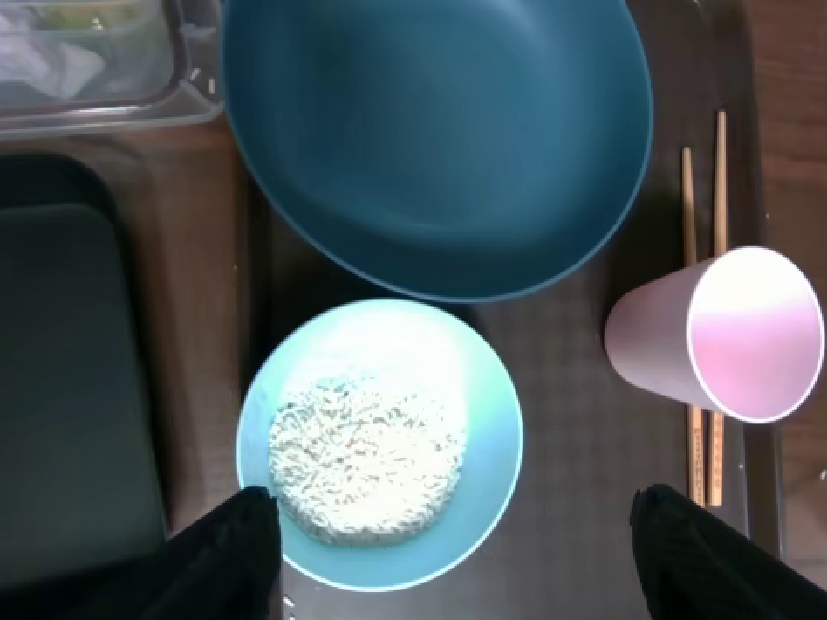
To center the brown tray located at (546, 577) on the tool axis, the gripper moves 5.1 cm right and 18.6 cm down.
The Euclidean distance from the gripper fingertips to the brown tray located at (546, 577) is 23.7 cm.
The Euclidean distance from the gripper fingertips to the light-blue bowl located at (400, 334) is 17.5 cm.
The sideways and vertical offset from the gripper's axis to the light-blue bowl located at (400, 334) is 2.4 cm left and 5.3 cm down.
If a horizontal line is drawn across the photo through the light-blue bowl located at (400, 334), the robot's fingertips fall below it.
